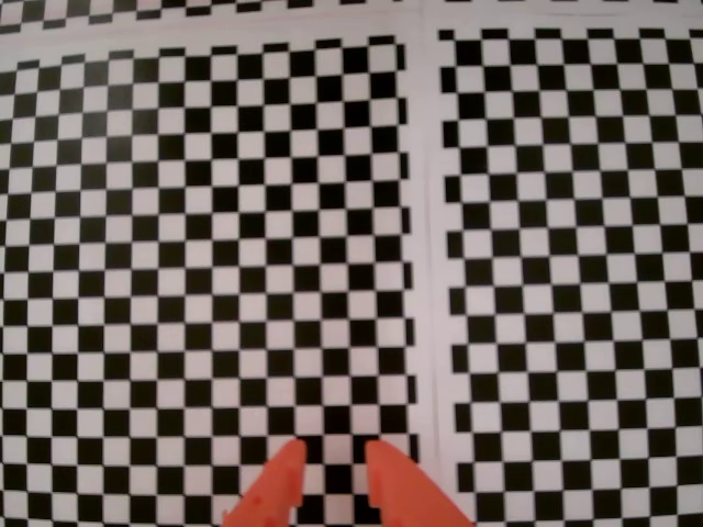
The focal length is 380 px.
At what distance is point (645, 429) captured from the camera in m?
0.100

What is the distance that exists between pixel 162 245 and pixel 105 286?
0.062 feet

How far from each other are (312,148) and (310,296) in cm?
4.0

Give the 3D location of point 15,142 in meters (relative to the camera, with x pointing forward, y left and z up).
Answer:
(0.105, 0.093, 0.036)

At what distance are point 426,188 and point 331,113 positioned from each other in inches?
1.29

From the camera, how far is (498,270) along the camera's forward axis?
0.102 metres

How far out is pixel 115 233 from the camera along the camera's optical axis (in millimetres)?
104

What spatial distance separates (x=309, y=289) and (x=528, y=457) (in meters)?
0.073

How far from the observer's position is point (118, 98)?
10.5cm

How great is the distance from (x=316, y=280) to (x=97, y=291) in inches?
2.35

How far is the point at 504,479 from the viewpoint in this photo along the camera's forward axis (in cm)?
10.1

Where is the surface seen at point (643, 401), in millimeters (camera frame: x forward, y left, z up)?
(100, -77, -35)

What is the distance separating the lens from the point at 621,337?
0.101 meters

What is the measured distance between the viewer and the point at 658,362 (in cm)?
10.0

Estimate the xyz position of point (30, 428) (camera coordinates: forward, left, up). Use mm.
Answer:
(103, 88, -44)

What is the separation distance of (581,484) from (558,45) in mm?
117

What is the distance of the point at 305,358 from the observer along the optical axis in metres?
0.102

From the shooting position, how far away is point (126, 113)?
0.105 meters
